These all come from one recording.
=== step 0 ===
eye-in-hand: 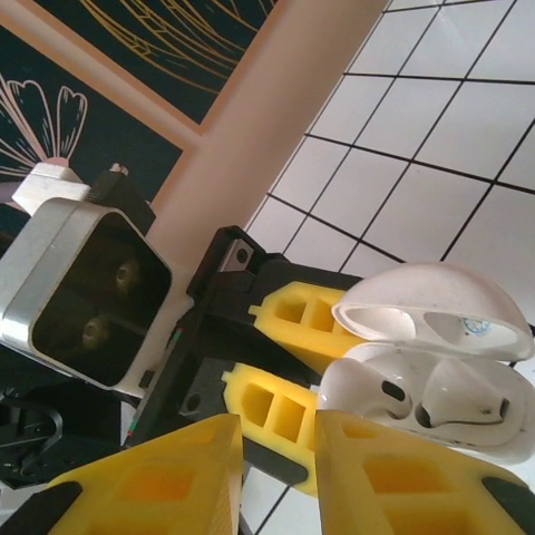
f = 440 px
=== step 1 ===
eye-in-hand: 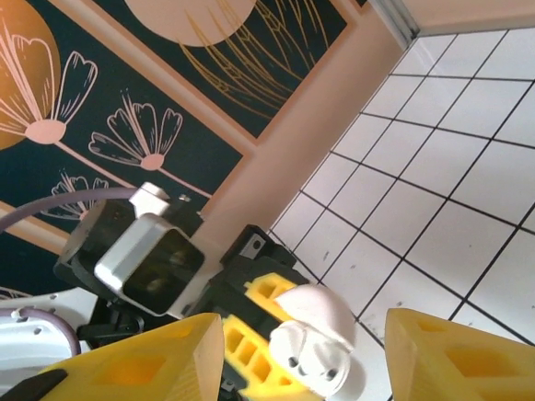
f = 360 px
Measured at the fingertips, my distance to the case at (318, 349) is 6.9 centimeters.
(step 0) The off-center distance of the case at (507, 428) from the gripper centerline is 5.0 centimeters right.
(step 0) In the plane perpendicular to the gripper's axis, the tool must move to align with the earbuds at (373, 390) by 2.3 centimeters right and 0.1 centimeters up.
